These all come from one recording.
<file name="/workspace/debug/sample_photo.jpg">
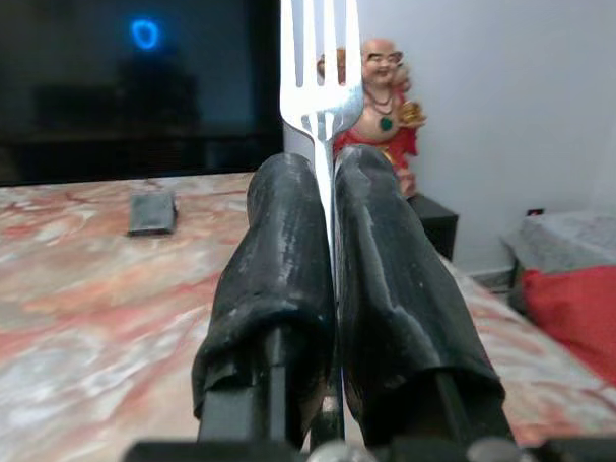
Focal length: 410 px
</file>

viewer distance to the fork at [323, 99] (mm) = 113
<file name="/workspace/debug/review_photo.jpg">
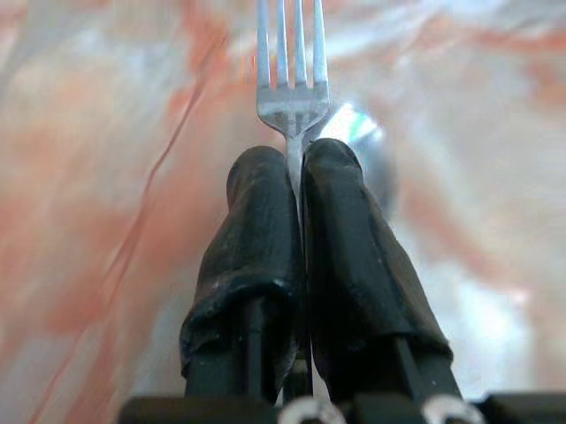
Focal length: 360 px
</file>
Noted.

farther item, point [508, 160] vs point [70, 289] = point [508, 160]
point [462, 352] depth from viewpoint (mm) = 107
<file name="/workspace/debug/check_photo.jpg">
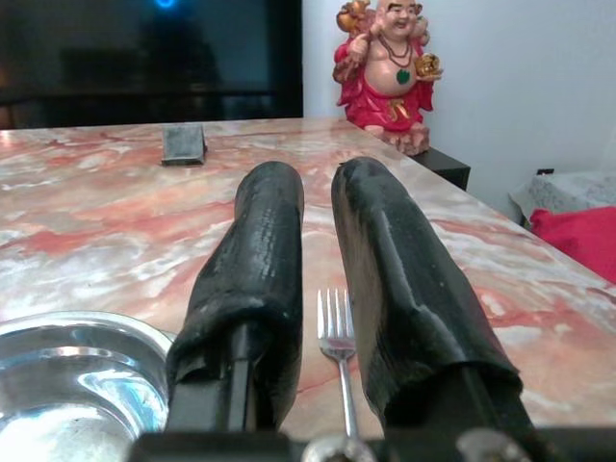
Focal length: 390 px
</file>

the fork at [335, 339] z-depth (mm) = 252
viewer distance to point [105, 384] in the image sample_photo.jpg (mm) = 312
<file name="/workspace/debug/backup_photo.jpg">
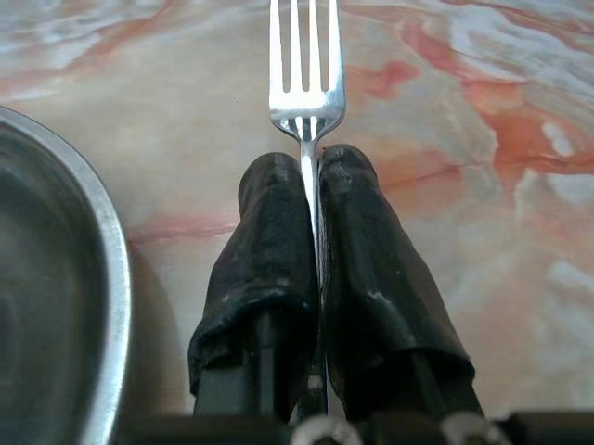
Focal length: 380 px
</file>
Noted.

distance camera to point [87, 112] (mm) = 181
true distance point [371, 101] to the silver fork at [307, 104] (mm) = 88
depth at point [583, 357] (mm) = 116
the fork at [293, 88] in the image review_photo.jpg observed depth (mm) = 120
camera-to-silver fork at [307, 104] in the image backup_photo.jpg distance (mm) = 117
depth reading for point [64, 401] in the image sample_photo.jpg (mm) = 296
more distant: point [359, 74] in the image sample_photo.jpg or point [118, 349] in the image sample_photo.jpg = point [118, 349] in the image sample_photo.jpg
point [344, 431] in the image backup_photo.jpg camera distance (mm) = 52
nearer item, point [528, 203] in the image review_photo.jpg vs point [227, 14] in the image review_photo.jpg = point [528, 203] in the image review_photo.jpg
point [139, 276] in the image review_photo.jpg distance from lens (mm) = 120
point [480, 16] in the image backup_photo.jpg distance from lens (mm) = 262
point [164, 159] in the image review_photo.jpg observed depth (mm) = 150
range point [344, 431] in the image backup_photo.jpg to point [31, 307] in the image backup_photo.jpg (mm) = 104
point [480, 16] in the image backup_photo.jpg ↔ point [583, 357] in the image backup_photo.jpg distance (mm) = 240
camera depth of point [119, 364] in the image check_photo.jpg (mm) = 190
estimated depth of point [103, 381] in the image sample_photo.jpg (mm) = 314
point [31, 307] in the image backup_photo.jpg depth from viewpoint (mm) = 111
